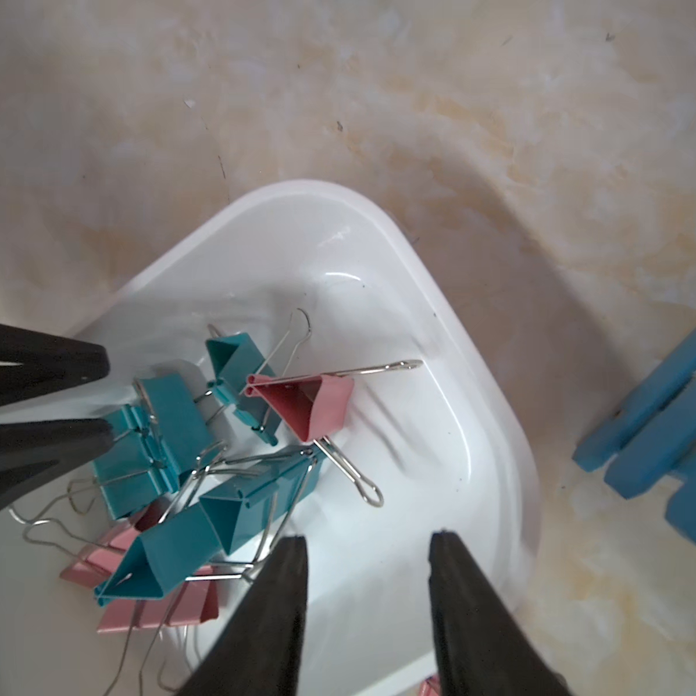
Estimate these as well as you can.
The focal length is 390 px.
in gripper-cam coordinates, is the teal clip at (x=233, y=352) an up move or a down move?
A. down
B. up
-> B
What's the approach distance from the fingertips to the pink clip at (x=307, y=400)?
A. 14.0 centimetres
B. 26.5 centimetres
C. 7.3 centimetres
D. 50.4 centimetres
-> C
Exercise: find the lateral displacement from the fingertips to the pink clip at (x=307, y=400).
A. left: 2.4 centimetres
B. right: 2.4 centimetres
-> A
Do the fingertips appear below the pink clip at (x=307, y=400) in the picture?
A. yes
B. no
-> A
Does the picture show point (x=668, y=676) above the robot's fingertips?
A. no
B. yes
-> A
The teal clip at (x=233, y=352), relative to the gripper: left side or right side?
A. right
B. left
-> B
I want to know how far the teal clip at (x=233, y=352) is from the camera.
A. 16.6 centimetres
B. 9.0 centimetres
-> A
